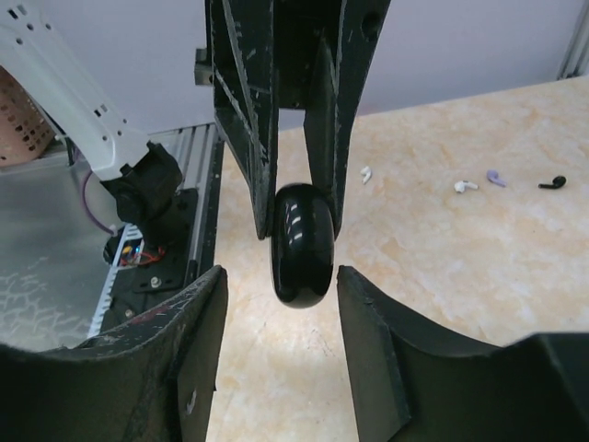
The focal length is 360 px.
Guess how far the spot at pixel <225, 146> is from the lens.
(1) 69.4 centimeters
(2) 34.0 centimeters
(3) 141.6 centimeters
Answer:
(1) 69.4 centimeters
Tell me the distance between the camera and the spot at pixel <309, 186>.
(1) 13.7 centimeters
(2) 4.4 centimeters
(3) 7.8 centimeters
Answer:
(1) 13.7 centimeters
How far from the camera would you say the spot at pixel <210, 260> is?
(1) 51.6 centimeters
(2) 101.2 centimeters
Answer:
(1) 51.6 centimeters
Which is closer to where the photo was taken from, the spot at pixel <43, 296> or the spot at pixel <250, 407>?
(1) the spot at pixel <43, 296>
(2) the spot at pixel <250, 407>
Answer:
(2) the spot at pixel <250, 407>
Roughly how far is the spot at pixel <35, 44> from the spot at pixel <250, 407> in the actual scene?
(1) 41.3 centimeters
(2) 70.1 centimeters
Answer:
(1) 41.3 centimeters
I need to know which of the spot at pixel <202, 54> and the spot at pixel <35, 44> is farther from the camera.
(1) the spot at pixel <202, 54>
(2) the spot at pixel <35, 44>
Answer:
(2) the spot at pixel <35, 44>
